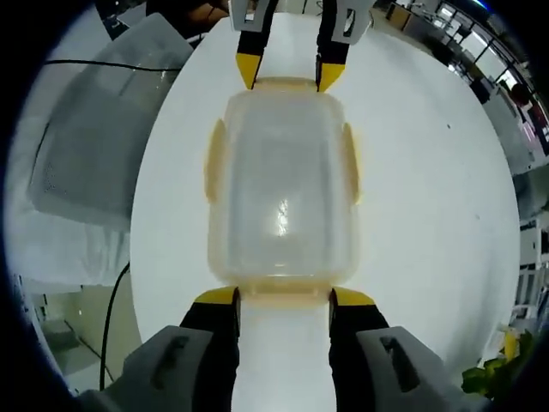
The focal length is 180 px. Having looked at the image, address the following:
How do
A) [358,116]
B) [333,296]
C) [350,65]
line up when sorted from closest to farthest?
[333,296] < [358,116] < [350,65]

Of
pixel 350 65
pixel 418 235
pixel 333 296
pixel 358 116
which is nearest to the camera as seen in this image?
pixel 333 296

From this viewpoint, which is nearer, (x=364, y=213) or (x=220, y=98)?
(x=364, y=213)

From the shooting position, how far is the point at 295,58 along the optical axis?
253mm

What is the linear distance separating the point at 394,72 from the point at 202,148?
0.442 m

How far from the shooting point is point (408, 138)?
22.4 centimetres

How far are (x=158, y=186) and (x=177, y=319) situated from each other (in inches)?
6.63

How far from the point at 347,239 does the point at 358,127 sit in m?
0.156

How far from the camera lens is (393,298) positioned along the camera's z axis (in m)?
0.174

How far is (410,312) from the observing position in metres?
0.169

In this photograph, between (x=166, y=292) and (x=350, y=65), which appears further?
(x=350, y=65)

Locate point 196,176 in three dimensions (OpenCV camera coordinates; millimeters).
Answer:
(-101, -39, 198)

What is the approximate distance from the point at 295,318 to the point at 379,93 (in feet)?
1.224

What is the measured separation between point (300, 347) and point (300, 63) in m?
0.432

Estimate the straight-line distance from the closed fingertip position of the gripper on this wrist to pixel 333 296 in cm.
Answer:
4.0

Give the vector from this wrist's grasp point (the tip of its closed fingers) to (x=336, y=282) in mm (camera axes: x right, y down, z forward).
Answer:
(49, 23, 49)

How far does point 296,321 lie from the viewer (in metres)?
0.168

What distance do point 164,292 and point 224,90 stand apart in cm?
29.6

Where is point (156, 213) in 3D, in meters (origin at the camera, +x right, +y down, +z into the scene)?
(-0.154, 0.005, 0.187)

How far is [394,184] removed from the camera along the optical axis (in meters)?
0.204

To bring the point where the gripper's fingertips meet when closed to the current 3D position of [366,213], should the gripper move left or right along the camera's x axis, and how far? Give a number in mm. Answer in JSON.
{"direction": "right", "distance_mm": 89}

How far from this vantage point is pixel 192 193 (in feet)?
0.637

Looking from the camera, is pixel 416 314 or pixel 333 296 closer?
pixel 333 296

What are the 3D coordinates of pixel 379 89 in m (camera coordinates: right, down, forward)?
(0.184, -0.222, 0.246)

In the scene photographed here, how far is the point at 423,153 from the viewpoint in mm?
220

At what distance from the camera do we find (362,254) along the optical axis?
185mm

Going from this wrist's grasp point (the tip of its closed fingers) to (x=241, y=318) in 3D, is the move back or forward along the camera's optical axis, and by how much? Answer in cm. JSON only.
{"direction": "forward", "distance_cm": 4.0}
